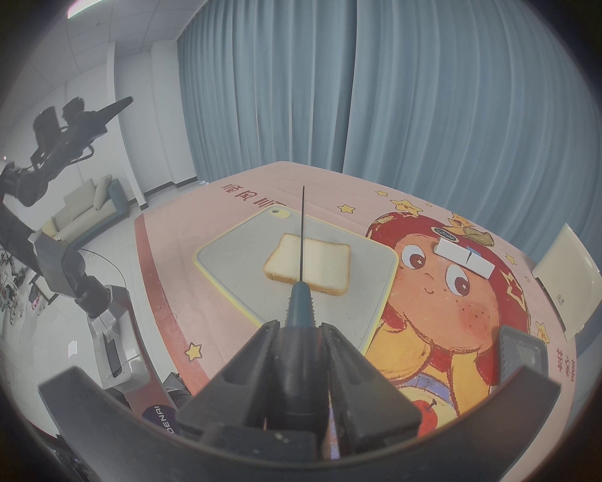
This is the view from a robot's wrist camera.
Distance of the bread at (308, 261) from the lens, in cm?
20 cm.

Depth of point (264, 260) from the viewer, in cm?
21 cm.

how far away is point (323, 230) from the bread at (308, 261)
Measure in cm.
9 cm.

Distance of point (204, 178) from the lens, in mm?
2580 mm.

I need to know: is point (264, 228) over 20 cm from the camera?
Yes.

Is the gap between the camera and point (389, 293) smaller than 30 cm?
Yes.

